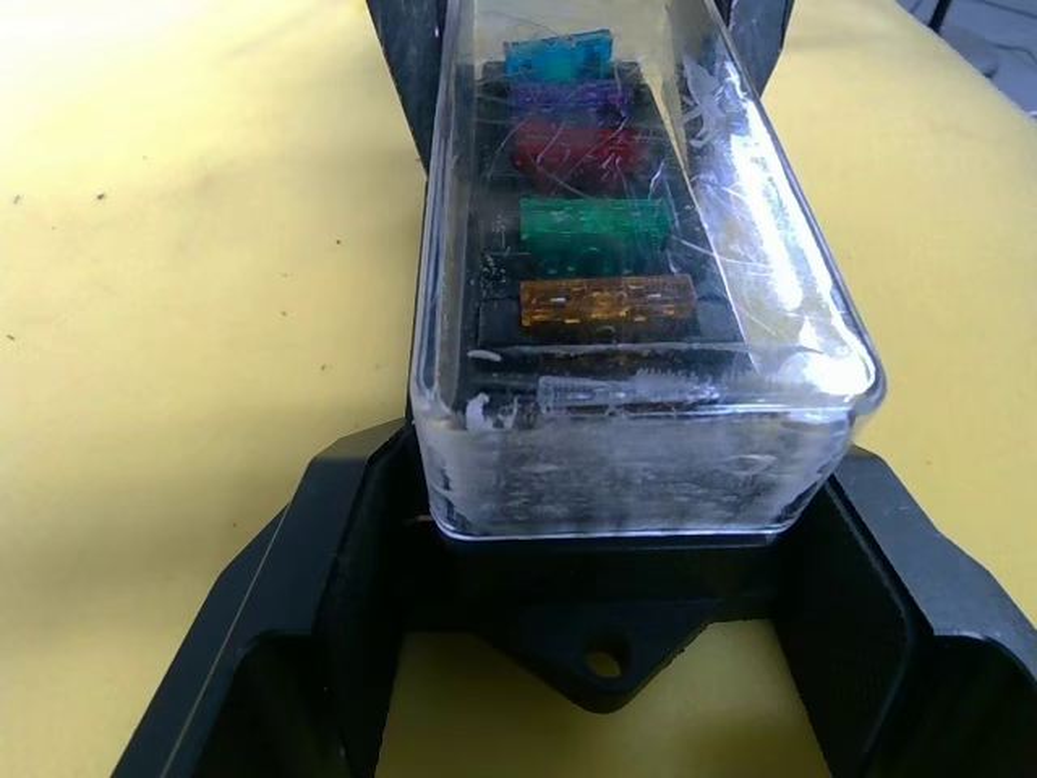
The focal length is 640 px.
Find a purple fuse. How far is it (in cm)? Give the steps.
Pixel: (603, 93)
Opposite edges: (510, 89), (630, 98)
Span in pixels = √((630 - 510)² + (98 - 89)²) = 120 px
Actual span ≈ 1.7 cm
Distance = focal length · actual span / span in pixels = 640 · 1.7 / 120 = 9.1 cm
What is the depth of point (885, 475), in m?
0.069
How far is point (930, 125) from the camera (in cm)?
15.8
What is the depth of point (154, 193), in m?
0.153
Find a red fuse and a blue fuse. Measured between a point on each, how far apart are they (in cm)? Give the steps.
Red fuse: at (563, 158), depth ≈ 8.1 cm
Blue fuse: at (567, 57), depth ≈ 9.5 cm
Gap across the image ≈ 2.1 cm
Depth gap = 9.5 - 8.1 = 1.4 cm
Total distance = √(gap across the image² + depth gap²) = √(2.1² + 1.4²) = 2.5 cm
